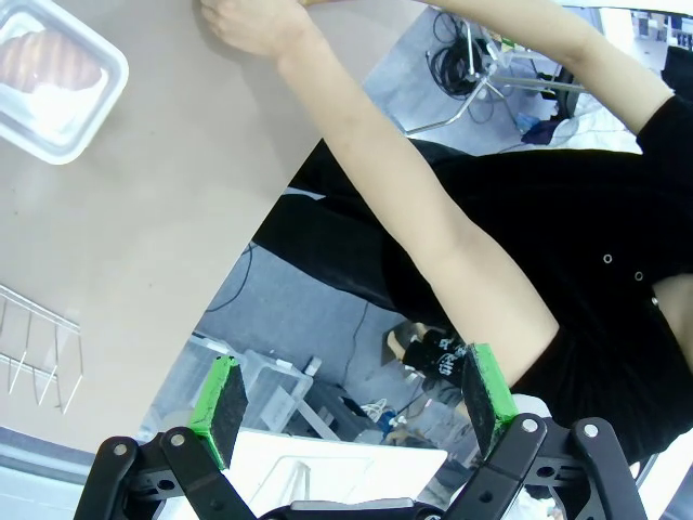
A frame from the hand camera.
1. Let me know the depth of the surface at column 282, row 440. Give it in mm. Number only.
778
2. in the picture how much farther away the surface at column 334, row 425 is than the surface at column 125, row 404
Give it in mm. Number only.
1529
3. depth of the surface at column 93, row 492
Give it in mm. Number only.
66
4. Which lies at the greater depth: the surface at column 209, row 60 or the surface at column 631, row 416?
surface at column 209, row 60
